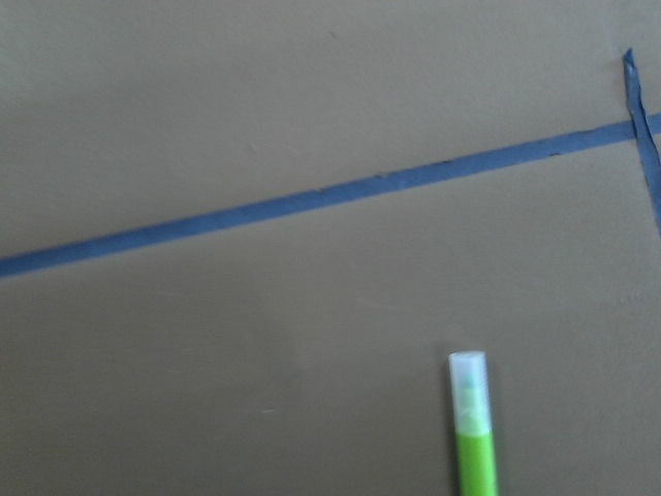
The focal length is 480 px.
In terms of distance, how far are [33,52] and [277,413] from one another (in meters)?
0.223

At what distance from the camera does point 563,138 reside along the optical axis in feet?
0.798

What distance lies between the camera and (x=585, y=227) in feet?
0.790

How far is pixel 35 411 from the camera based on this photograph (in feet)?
0.775

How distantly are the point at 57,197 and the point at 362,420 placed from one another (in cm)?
18.9

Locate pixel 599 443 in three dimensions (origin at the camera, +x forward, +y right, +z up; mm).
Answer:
(234, 131, -94)

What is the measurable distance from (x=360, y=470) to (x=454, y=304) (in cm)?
9.3

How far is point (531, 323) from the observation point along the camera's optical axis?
9.37 inches

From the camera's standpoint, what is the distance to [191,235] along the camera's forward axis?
0.241 m

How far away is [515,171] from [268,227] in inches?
5.04

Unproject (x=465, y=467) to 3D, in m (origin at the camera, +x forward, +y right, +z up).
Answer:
(0.233, 0.065, -0.105)

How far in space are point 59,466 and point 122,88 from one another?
191 mm

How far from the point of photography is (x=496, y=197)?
0.242 metres

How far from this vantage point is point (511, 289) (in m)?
0.239

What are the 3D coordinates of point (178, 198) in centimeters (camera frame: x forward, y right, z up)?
(24.2, -7.7, 2.6)

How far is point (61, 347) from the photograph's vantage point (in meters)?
0.238

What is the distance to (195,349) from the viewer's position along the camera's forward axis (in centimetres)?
23.8

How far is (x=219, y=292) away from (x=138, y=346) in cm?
4.8
